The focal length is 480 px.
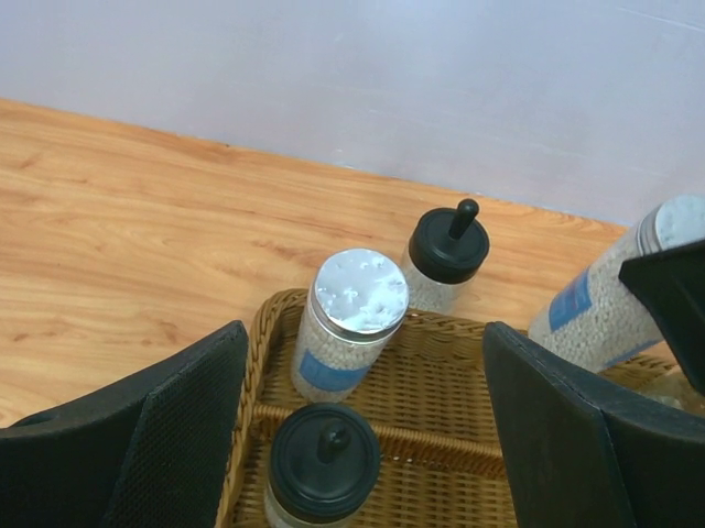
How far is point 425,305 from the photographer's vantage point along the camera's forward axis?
408mm

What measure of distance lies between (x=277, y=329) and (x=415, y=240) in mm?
131

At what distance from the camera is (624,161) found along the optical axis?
1.663ft

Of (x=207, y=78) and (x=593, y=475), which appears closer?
(x=593, y=475)

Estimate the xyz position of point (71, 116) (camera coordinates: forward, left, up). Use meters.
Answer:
(0.537, 0.312, 0.165)

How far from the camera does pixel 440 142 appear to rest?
1.696 feet

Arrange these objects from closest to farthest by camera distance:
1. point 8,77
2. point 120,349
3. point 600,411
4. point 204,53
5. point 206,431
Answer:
point 600,411 → point 206,431 → point 120,349 → point 204,53 → point 8,77

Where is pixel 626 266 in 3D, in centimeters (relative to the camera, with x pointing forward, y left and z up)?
(23.0, -13.6, -0.1)

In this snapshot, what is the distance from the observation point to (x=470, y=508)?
36.1cm

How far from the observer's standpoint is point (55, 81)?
1.675ft

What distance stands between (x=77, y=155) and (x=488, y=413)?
1.586 ft

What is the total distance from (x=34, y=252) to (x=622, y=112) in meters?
0.57

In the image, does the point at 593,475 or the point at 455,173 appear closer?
the point at 593,475

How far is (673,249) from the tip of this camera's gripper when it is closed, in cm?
14.4

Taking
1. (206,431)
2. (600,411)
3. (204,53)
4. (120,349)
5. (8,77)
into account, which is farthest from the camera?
(8,77)

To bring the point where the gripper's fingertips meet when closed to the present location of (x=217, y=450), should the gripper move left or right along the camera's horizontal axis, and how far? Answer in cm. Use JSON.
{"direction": "left", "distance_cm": 3.8}

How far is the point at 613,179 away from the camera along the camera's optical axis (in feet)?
1.74

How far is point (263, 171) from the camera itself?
1.761 feet

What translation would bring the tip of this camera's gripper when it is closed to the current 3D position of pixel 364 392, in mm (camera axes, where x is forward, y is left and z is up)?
(252, -5, -88)

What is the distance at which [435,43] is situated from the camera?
0.43 meters

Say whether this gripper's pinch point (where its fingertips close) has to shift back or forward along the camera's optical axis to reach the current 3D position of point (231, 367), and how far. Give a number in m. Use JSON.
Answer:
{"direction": "back", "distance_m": 0.020}

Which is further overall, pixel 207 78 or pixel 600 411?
pixel 207 78

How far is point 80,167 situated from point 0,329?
18.6 cm

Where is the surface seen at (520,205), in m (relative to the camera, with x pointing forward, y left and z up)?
(0.572, -0.205, 0.072)

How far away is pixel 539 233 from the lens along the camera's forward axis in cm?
55.0

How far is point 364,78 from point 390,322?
29.1 cm

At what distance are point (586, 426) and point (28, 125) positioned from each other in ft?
2.00
